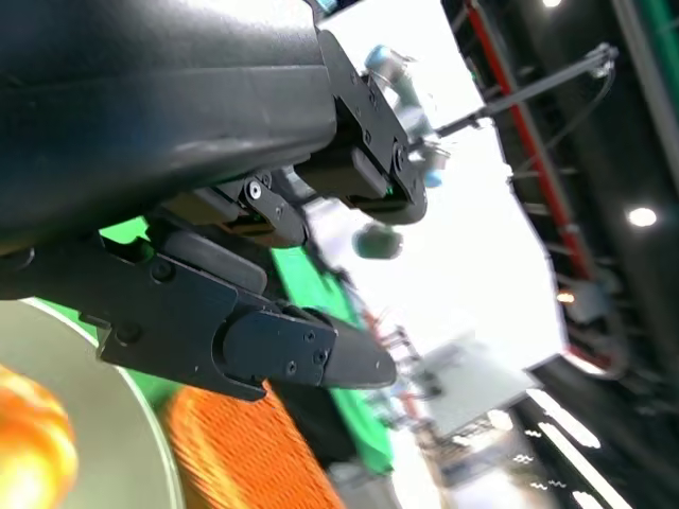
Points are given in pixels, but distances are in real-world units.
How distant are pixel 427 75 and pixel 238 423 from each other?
1722mm

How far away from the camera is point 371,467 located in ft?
3.340

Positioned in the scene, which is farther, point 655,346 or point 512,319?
point 655,346

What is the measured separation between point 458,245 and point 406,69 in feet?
2.967

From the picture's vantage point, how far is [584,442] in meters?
4.722

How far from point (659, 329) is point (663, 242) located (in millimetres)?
826

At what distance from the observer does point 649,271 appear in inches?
127.66

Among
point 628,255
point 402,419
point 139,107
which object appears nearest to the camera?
point 139,107

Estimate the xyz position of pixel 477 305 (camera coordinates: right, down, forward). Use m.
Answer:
(0.711, 0.272, 2.241)

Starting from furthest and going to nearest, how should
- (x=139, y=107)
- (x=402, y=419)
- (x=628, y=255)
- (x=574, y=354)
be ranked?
(x=574, y=354) > (x=628, y=255) > (x=402, y=419) > (x=139, y=107)

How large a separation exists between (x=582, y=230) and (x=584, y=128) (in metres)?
1.144

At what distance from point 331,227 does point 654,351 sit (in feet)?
12.349

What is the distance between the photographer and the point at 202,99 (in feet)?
0.234

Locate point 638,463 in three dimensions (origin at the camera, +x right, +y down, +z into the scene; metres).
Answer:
(3.098, 2.212, 4.352)

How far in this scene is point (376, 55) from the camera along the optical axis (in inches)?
63.52

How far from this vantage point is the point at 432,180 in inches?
68.62

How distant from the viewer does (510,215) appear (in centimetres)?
209.6

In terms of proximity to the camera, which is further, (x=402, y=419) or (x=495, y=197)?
(x=495, y=197)

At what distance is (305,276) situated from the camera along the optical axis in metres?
1.170

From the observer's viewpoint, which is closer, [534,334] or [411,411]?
[411,411]

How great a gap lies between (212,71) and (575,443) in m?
5.866

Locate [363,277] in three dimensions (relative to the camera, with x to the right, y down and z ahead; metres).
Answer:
(0.088, 0.111, 2.133)

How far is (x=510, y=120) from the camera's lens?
366.1cm
